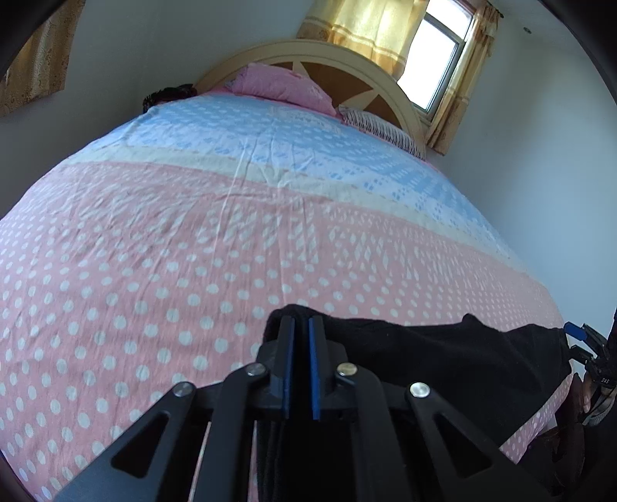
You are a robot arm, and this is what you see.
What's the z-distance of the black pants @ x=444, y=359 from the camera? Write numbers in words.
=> seventeen centimetres
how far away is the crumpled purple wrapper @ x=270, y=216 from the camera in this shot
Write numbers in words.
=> crumpled purple wrapper not found
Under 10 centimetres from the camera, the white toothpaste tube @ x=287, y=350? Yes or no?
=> not in this picture
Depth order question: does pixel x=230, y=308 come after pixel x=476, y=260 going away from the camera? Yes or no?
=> no
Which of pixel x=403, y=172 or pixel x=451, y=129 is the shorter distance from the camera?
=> pixel x=403, y=172
